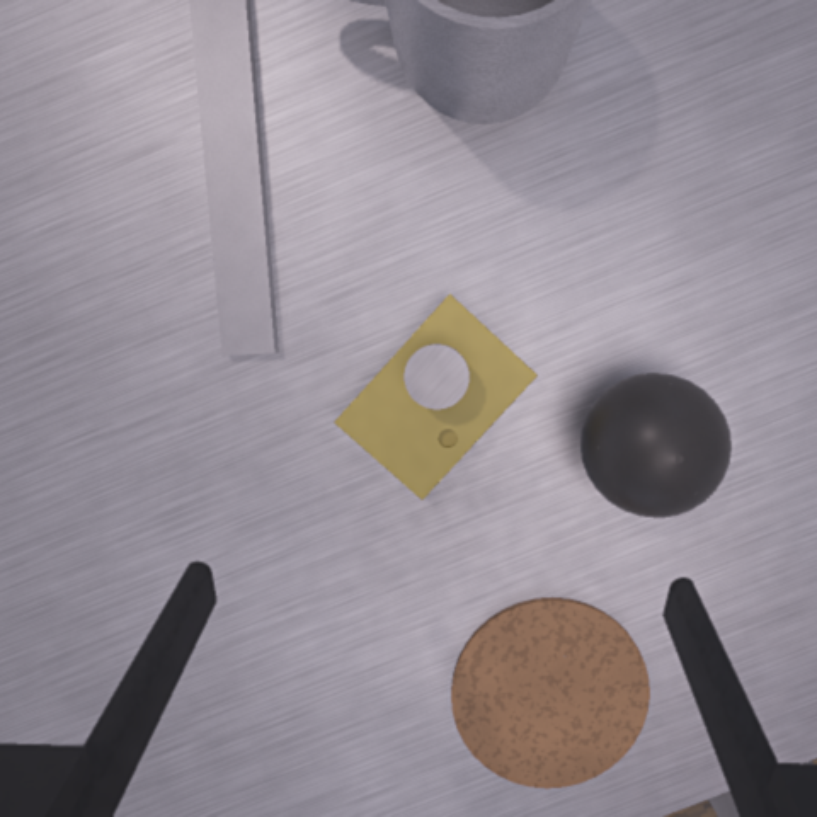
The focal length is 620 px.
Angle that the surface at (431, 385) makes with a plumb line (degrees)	90
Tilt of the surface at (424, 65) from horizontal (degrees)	90
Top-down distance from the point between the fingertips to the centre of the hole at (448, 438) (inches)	0.7
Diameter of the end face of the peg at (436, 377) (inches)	1.0
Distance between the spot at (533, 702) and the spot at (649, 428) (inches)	5.7
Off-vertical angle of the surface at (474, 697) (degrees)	90
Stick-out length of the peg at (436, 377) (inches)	0.7
